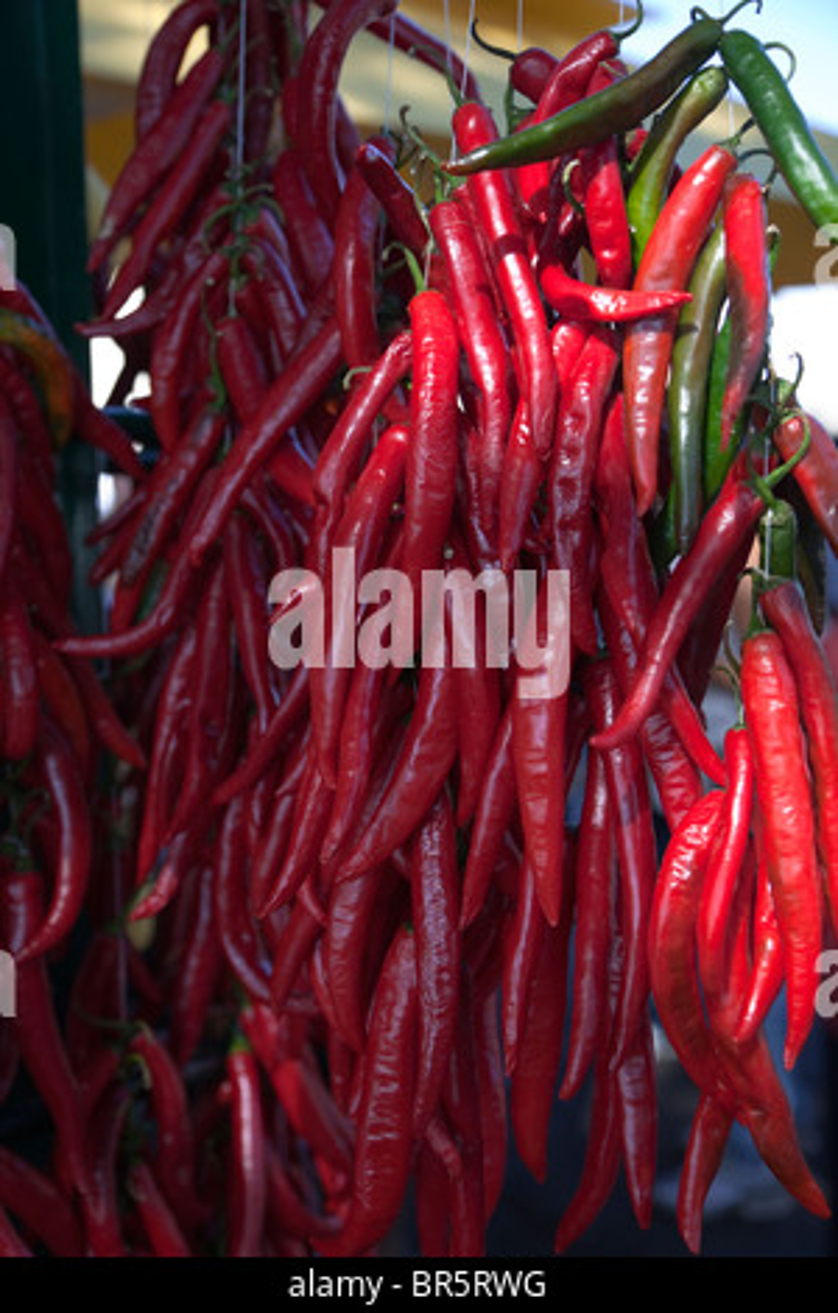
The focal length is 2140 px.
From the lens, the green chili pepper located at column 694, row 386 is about 0.69 meters away.
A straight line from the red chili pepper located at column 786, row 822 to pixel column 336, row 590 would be 0.17 meters long.
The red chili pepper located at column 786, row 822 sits 0.66 meters from the camera.
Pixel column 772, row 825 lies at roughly 0.66 meters from the camera.
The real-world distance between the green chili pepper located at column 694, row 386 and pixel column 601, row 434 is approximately 0.03 meters.
